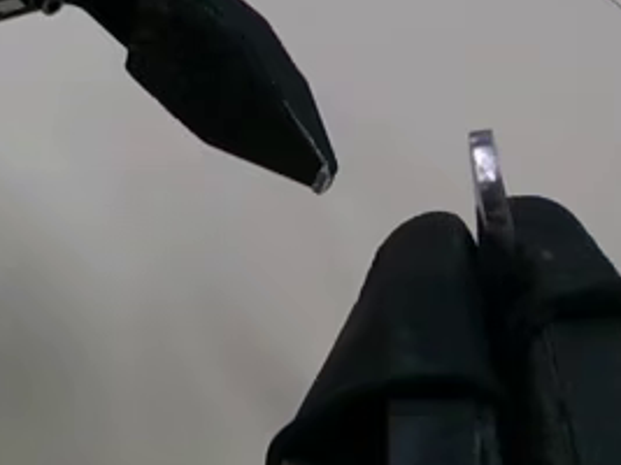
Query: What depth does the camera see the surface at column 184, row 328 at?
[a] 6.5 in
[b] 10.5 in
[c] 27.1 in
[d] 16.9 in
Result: b
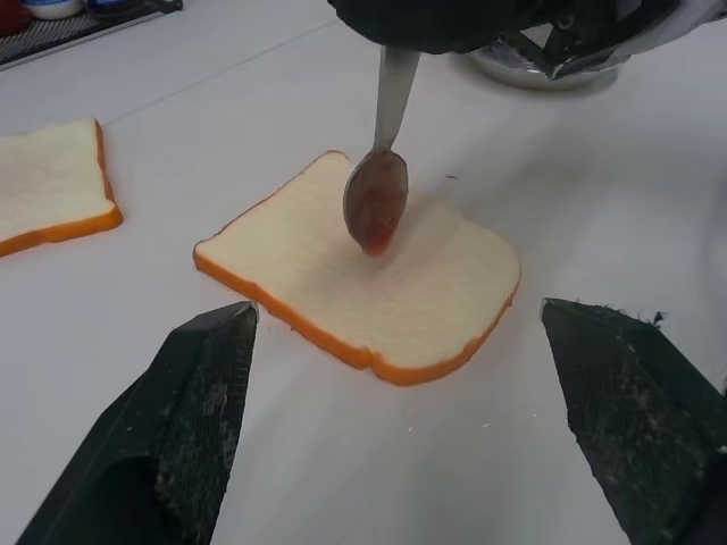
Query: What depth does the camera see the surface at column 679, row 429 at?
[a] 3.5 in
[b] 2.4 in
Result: b
